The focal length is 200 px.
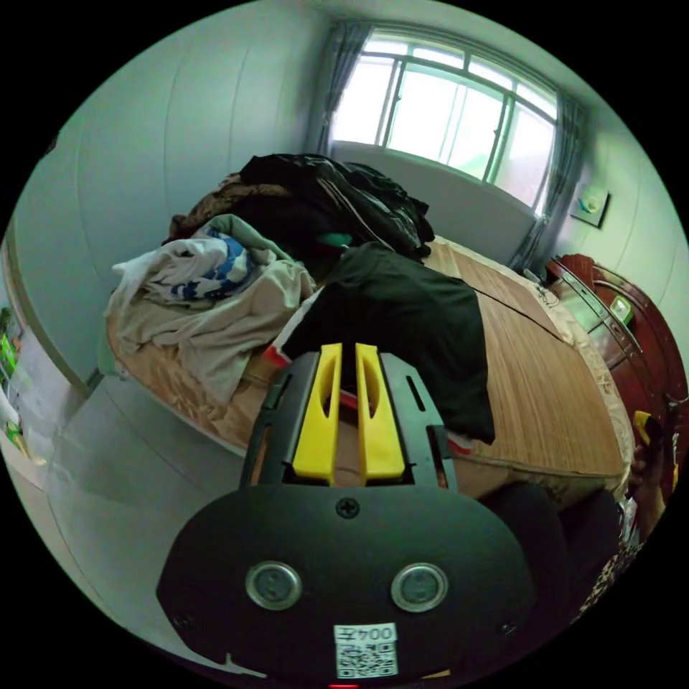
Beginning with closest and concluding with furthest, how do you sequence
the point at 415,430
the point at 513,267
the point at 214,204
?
the point at 415,430 < the point at 214,204 < the point at 513,267

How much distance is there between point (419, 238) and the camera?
30.15 inches

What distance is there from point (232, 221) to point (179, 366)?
0.348 metres

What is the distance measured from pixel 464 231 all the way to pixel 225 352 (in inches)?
95.04

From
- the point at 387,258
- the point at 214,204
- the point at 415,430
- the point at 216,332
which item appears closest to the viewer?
the point at 415,430

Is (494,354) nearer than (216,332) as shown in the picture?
No

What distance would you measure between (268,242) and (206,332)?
0.772ft

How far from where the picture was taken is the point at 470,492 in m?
0.271

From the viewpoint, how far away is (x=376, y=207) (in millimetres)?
572

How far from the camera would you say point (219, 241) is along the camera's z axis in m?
0.311

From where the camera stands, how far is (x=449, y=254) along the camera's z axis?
1018 millimetres

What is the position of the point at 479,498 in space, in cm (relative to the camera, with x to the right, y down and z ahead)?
(24.7, 28.0, 27.1)

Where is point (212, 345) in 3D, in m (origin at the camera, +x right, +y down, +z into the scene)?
(-0.230, -0.007, 0.296)

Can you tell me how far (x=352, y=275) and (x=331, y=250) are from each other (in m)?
0.353

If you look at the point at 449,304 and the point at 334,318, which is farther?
the point at 449,304

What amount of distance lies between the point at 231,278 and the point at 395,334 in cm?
33.1

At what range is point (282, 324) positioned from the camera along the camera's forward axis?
0.342 metres

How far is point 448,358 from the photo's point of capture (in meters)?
0.264

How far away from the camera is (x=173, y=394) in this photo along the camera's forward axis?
0.318 metres

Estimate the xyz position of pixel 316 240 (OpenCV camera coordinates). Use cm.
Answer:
(-9.0, -30.8, 52.2)

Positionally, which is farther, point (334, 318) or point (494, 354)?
point (494, 354)

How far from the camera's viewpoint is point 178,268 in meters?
0.278

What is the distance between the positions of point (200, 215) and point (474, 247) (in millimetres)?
2393
